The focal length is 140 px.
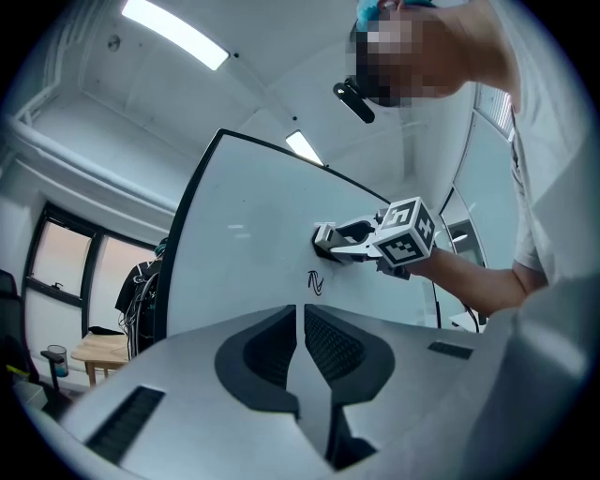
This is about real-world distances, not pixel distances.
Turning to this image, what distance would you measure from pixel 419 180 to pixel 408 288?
3230 mm

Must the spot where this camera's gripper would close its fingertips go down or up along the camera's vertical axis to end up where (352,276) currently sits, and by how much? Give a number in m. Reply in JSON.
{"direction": "down", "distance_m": 0.044}

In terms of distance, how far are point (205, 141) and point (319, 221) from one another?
2.311 metres

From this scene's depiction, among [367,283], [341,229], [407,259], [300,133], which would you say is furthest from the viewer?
[300,133]

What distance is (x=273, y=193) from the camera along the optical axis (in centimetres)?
32.4

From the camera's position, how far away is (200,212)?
0.228 meters

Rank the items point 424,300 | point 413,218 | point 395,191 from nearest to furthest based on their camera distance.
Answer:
point 413,218, point 424,300, point 395,191

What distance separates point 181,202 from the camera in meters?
0.212

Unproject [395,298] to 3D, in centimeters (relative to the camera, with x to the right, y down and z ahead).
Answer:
(33.2, 20.7, 41.6)

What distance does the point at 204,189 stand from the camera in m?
0.245

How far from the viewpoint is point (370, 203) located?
1.809 ft

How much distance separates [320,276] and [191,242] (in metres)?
0.260

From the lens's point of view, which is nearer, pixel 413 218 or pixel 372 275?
pixel 413 218

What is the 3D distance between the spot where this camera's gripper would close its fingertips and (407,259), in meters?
0.176

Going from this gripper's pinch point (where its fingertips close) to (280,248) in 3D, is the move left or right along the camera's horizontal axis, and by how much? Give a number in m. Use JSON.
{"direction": "left", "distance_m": 0.046}

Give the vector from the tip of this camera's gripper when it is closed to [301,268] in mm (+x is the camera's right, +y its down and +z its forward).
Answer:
(-4, 8, 181)

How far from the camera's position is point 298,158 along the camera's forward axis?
425 millimetres

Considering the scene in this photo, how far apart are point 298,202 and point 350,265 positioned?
216mm

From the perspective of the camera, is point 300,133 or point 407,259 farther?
point 300,133

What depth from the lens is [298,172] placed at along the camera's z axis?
0.397 metres

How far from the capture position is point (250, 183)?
304 mm

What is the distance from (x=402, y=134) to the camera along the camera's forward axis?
1.635 metres

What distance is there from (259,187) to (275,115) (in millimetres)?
1848

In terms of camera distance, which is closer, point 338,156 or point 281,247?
point 281,247

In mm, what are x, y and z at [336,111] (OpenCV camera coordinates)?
(495, -1737, 1495)

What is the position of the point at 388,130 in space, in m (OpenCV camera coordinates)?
(1.357, -1.657, 1.632)
